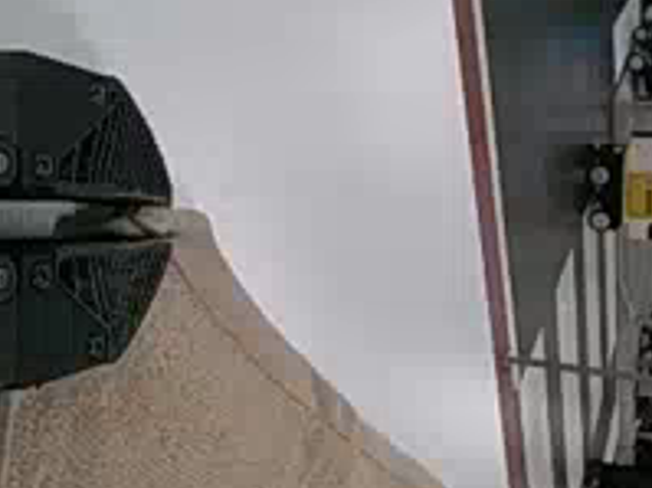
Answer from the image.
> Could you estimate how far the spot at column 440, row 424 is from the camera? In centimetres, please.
43.5
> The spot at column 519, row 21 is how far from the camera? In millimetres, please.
3439
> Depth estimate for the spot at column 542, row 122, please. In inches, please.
155.9
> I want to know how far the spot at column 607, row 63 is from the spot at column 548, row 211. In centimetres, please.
220.9
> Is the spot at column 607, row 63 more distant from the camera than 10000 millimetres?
no
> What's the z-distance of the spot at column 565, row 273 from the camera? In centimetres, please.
471.6
